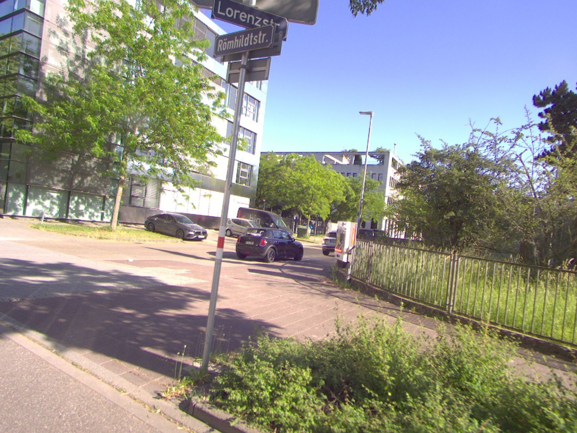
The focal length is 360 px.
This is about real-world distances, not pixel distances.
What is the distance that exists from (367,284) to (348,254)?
0.95 metres

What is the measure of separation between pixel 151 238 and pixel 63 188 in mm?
6483

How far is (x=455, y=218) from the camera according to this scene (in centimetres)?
1374

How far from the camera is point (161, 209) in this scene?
2775 cm

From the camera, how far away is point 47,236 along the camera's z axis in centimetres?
1542

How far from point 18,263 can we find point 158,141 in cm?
1370

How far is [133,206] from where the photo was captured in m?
25.7

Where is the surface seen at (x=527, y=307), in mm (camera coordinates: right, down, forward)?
(4522, 1656, 6635)

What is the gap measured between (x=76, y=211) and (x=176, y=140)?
7488mm

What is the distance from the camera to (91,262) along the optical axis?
9.61 meters

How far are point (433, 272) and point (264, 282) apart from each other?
392 cm

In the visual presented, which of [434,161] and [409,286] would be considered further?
[434,161]

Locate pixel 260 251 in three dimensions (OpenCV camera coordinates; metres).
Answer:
(-1.15, 1.42, 14.75)

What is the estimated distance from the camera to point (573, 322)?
5.74 metres

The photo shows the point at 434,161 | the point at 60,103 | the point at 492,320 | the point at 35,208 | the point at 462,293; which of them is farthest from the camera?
the point at 35,208

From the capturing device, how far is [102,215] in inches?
921

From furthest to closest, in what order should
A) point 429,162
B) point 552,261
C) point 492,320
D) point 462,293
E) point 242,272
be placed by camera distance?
point 429,162, point 242,272, point 552,261, point 462,293, point 492,320

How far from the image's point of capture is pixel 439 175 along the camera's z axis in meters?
13.1

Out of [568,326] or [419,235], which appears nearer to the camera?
[568,326]

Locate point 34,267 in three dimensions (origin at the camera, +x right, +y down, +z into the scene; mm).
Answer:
(-5502, 1072, 7756)

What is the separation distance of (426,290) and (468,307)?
1056mm

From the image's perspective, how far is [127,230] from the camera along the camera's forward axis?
21.7 meters

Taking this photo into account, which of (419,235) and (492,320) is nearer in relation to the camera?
(492,320)
